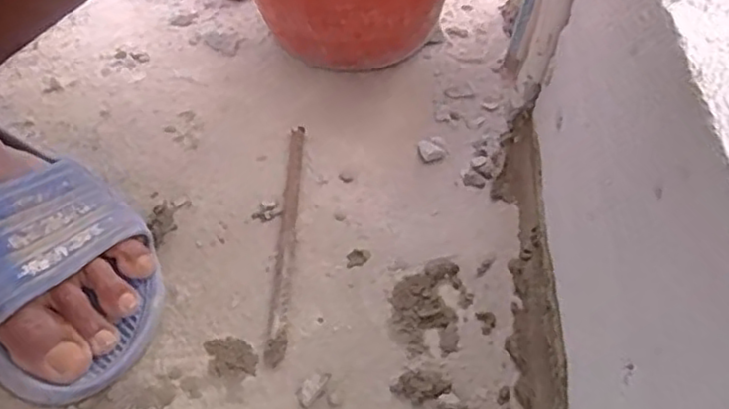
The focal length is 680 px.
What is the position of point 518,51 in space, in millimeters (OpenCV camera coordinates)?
(127, -126, 559)

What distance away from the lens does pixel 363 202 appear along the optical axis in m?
0.49

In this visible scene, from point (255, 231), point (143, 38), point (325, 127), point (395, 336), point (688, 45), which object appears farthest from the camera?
point (143, 38)

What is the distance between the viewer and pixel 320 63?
22.92 inches

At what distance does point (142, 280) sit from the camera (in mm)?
408

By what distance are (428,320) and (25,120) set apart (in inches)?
13.84

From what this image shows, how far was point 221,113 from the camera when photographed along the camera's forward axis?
1.799 ft

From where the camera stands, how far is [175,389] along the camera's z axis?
38.2cm

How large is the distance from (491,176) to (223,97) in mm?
228

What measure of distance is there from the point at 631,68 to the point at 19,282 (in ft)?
1.10

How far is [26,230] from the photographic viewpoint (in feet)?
1.27

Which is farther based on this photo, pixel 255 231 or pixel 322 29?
pixel 322 29

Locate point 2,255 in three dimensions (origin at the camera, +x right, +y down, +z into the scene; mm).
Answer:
(-199, 28, 374)

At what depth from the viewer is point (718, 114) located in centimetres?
23.5

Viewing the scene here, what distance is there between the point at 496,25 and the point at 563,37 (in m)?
0.20

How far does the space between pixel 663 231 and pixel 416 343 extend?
18.4cm

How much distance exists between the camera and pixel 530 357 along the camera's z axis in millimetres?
405

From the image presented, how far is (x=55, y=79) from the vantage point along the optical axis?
56.1 cm

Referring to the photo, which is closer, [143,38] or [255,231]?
[255,231]

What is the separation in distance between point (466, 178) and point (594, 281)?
7.33 inches

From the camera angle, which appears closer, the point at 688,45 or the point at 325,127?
the point at 688,45

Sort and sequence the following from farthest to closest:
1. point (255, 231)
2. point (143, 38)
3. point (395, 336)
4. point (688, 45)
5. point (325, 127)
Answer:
point (143, 38), point (325, 127), point (255, 231), point (395, 336), point (688, 45)

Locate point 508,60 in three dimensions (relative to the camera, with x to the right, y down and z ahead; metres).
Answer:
(0.123, -0.124, 0.585)
